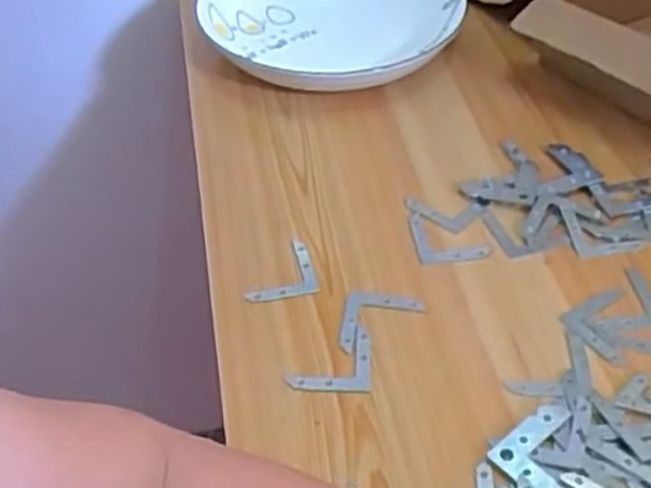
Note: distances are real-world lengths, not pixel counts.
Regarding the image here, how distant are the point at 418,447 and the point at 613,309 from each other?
144 mm

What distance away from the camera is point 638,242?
0.500 metres

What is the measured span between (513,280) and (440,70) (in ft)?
0.760

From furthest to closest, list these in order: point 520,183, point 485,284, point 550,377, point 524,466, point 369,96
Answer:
1. point 369,96
2. point 520,183
3. point 485,284
4. point 550,377
5. point 524,466

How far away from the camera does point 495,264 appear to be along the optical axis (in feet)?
1.588

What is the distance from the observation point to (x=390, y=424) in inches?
15.71

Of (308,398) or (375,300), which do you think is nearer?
(308,398)

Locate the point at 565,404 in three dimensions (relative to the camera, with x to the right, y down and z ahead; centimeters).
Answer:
(11.6, 7.8, 40.3)

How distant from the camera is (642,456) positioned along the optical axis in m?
0.383

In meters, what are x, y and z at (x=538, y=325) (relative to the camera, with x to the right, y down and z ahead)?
(0.114, 0.044, 0.446)

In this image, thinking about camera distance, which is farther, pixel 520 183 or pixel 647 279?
pixel 520 183

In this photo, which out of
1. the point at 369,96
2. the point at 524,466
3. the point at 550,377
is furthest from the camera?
the point at 369,96

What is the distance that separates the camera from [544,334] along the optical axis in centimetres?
44.3

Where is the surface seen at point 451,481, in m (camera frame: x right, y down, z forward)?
(0.058, 0.109, 0.377)

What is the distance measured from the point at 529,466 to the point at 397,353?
91 millimetres

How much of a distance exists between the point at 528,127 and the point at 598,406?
9.70 inches

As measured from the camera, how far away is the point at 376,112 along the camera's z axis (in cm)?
60.2

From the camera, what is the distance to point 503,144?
570mm

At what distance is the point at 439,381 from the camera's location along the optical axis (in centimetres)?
41.6

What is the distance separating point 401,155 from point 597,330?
0.598 feet

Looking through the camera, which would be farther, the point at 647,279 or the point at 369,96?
the point at 369,96

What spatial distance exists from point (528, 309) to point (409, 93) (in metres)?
0.228

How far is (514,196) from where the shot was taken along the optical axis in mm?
527
